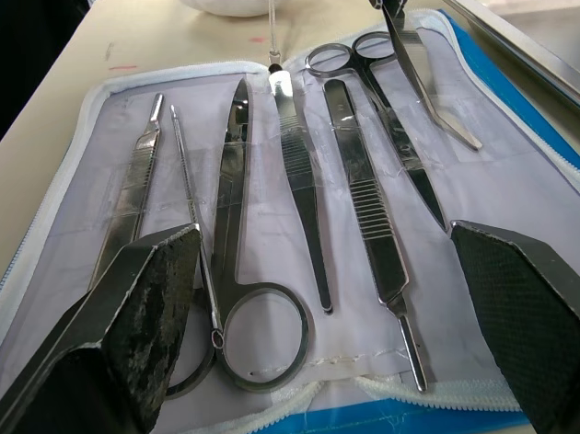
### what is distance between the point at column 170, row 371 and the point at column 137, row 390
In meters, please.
Around 0.018 m.

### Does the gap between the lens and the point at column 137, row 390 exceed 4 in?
No.

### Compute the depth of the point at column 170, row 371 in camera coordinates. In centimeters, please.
Around 7.9 cm.

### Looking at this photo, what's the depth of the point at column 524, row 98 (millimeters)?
Around 143 mm.

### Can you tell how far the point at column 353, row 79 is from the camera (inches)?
Around 6.7 in.

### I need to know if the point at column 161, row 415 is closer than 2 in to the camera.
No.

